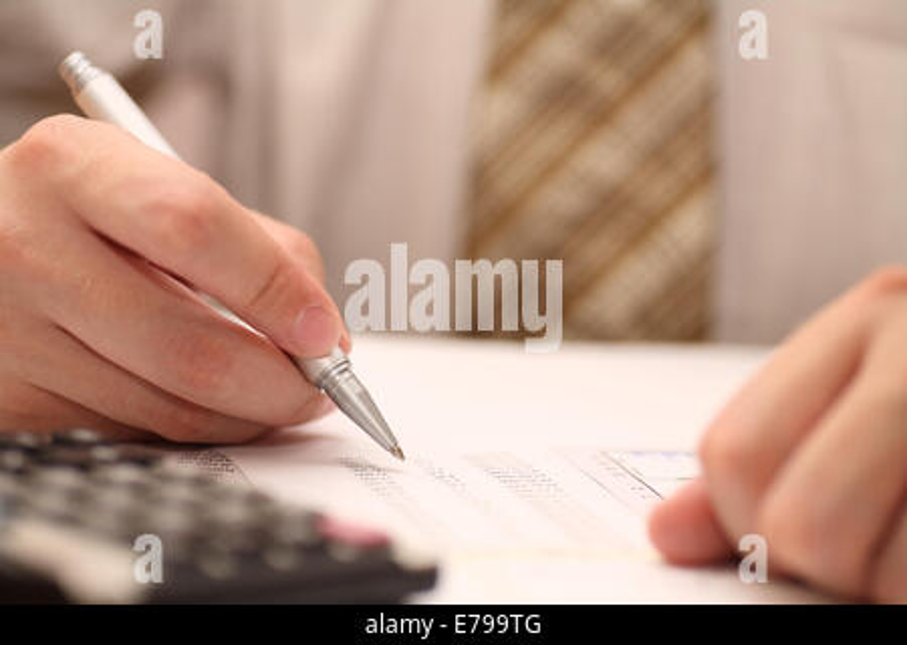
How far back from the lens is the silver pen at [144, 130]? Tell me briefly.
395 millimetres from the camera.

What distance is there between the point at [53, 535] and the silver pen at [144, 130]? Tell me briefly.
Approximately 144 millimetres.

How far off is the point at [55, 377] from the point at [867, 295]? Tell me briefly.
183 millimetres or so.

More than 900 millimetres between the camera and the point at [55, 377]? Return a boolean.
False

